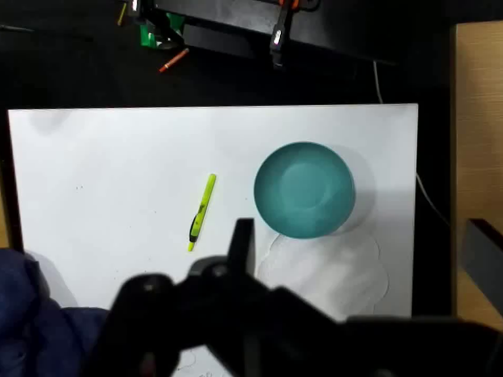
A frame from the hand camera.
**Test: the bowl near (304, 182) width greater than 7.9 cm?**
yes

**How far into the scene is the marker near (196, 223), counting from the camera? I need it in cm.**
~73.2 cm

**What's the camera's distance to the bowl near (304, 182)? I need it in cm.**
~73.1 cm

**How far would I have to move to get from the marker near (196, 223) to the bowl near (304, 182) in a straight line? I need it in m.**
~0.219 m

